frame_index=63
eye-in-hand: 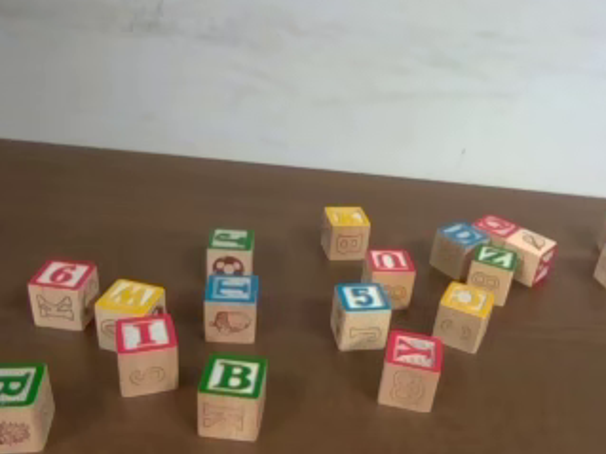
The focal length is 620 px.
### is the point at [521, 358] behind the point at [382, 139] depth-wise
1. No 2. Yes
1

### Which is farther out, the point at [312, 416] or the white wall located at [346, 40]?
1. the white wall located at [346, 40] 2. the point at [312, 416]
1

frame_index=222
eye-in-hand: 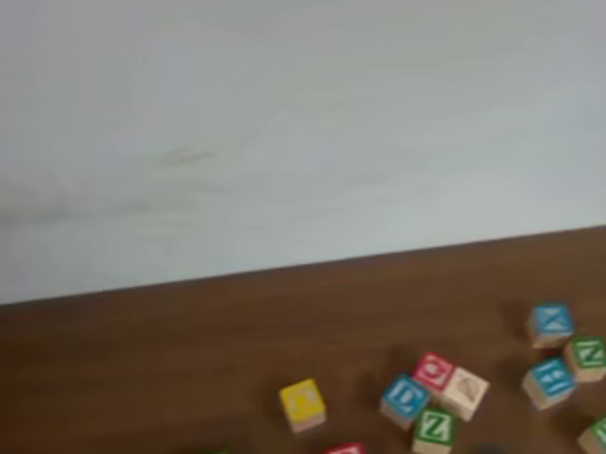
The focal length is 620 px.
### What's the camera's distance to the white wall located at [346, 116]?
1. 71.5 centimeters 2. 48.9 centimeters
2

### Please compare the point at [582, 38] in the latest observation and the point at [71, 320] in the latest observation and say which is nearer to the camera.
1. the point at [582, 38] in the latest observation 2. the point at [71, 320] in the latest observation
1

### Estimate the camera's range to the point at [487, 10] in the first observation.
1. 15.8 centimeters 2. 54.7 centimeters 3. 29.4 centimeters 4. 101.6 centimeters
2

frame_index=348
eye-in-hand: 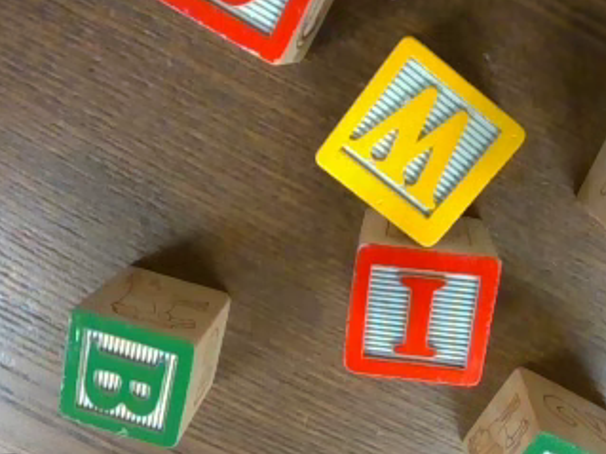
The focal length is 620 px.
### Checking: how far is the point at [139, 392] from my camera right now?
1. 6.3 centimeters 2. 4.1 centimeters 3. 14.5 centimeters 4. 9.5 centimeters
3

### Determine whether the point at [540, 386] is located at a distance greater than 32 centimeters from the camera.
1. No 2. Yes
1

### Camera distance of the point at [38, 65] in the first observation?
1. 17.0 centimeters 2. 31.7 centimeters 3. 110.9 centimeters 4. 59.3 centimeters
4

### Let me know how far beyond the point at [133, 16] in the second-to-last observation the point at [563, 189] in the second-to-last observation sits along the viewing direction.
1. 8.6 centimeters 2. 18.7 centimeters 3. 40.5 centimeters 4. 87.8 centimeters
2

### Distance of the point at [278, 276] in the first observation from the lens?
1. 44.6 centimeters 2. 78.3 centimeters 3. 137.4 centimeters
1

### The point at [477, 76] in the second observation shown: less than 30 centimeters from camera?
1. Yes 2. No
2

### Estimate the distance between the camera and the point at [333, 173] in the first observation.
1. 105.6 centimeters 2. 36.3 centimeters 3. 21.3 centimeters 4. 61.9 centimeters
4

